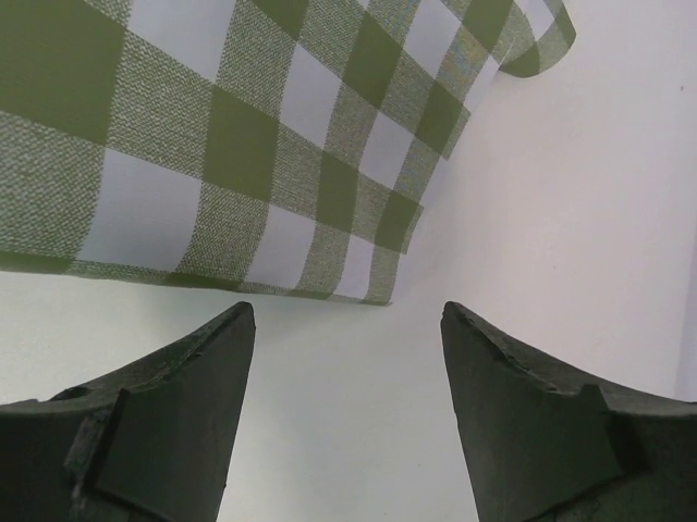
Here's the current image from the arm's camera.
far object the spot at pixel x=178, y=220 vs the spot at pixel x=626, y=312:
spot at pixel x=626, y=312
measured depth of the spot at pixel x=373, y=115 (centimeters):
16.4
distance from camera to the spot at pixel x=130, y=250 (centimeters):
9.7
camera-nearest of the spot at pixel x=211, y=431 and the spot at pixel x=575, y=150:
spot at pixel x=211, y=431
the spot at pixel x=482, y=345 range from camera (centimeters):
10.3
